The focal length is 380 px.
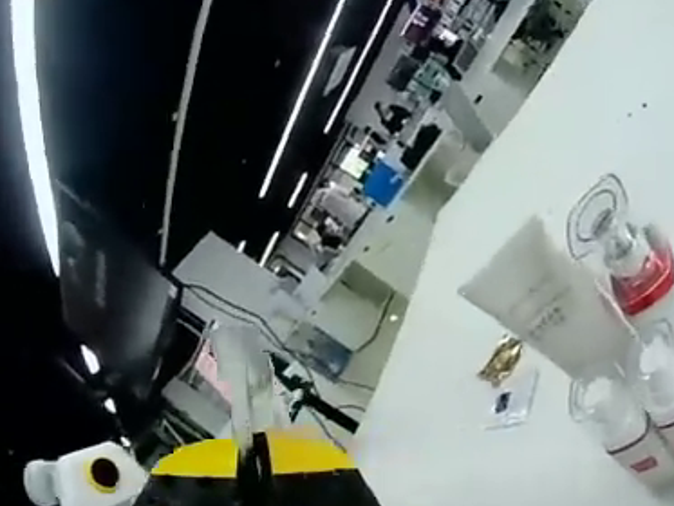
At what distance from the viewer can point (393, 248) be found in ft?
9.875

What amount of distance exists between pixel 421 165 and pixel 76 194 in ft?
7.621

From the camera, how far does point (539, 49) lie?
2822mm

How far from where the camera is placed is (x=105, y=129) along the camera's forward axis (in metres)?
2.316

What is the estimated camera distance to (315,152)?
574.7 centimetres

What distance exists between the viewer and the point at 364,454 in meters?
0.593

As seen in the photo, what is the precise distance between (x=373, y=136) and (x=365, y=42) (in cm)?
146.5

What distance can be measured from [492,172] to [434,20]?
14.636 feet

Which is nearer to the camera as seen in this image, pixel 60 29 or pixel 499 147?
pixel 499 147

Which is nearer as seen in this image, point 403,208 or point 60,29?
point 60,29

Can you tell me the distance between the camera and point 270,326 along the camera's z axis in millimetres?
4123

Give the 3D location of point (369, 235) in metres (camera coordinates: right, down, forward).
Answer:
(0.271, -0.141, 3.155)

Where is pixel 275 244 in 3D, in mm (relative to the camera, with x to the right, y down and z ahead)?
(-882, -119, 5458)

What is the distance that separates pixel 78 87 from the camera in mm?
1859

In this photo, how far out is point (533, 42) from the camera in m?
2.757

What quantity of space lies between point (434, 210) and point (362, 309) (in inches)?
60.38

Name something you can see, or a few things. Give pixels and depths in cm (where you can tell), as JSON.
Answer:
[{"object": "white tube", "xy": [539, 306], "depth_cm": 17.2}, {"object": "clear red-banded bottle", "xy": [626, 259]}]

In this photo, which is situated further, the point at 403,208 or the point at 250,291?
the point at 250,291
